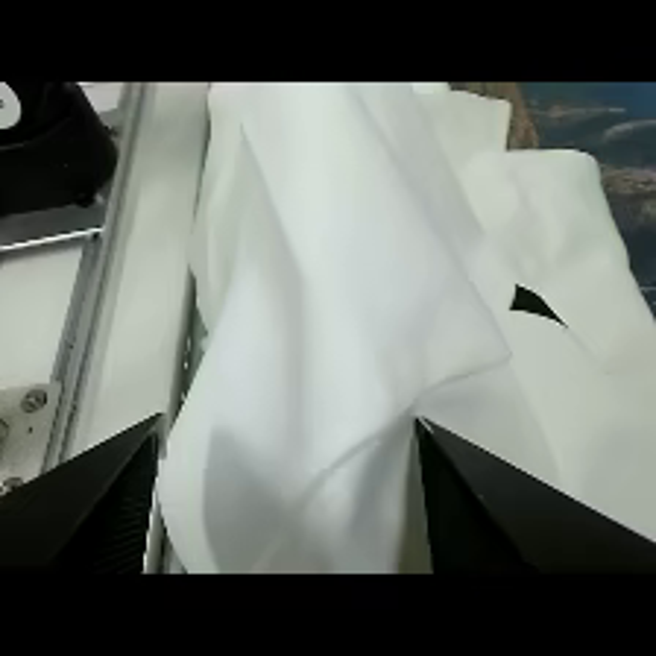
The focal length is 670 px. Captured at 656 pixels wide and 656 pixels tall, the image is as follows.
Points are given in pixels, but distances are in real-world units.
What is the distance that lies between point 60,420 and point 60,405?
14 millimetres

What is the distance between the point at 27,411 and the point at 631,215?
48.5cm

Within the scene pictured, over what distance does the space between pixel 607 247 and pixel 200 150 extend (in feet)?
1.328

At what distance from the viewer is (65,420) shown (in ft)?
1.676

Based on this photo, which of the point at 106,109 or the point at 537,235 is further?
the point at 106,109

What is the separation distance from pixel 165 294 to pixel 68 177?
163 millimetres

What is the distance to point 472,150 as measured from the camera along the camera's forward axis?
51.5 cm

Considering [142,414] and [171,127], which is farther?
[171,127]

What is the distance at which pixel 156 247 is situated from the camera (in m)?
0.614

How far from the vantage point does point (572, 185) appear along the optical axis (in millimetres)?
474

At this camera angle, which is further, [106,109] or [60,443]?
[106,109]

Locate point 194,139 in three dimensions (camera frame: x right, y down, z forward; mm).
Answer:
(-93, -233, 697)

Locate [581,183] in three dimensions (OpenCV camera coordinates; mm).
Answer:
(209, -127, 475)

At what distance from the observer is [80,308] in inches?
23.07

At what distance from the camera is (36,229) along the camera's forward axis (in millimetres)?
644

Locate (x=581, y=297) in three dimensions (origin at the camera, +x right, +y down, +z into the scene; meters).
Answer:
(0.192, -0.043, 0.434)

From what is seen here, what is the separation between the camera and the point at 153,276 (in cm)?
59.1

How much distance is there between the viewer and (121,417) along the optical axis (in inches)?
20.00

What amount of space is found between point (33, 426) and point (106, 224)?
0.219 meters

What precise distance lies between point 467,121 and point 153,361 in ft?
1.024

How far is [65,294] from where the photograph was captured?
0.605 metres
